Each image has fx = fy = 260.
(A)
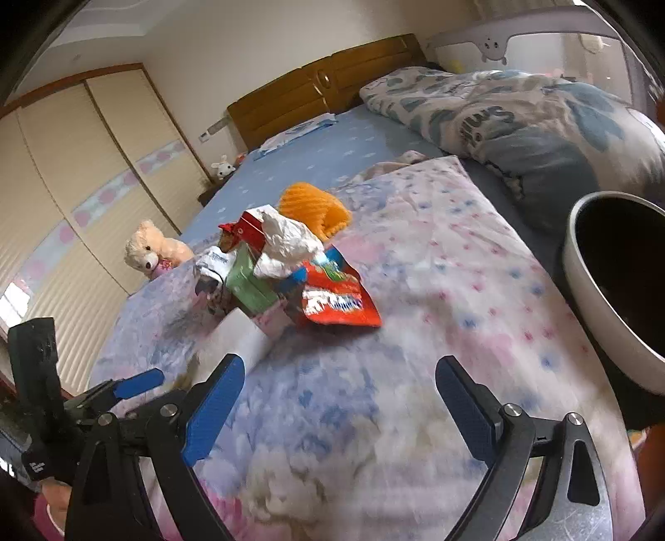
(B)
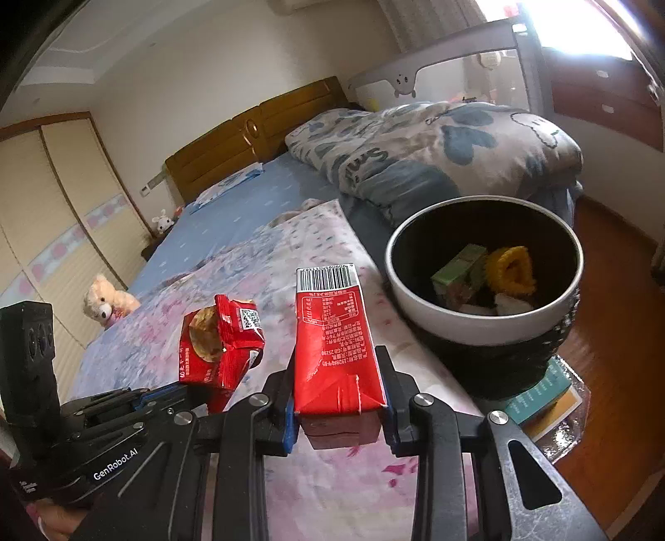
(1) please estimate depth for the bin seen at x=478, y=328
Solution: About 15.7 cm.
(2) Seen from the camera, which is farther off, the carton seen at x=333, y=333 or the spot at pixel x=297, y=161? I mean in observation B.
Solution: The spot at pixel x=297, y=161.
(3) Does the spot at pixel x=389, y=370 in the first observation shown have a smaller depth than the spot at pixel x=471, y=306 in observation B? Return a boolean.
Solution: True
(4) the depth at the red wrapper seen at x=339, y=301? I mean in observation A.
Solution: About 18.4 cm.
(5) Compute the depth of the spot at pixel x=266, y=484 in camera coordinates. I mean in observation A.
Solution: About 12.3 cm.
